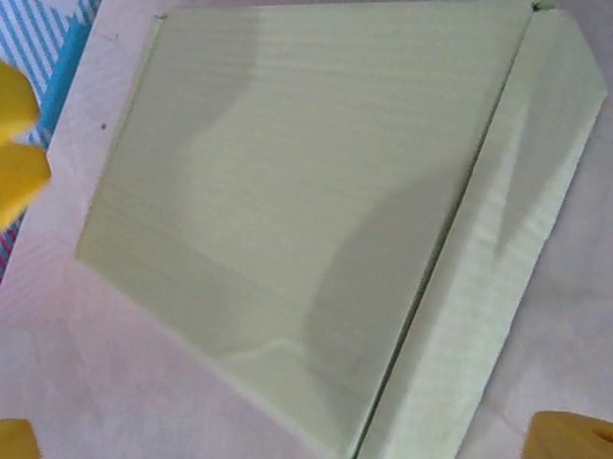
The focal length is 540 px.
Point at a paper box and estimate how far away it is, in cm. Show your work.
Pixel: (336, 181)
Opposite edges: (247, 393), (403, 3)
Apparent size = sqrt((403 - 247)**2 + (393 - 3)**2) = 420 px
Actual size ~ 10.3 cm
Distance = focal length * actual size / apparent size = 540 * 10.3 / 420 = 13.2 cm
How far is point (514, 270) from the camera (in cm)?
12.5
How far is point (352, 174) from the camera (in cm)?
12.6
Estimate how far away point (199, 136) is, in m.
0.171
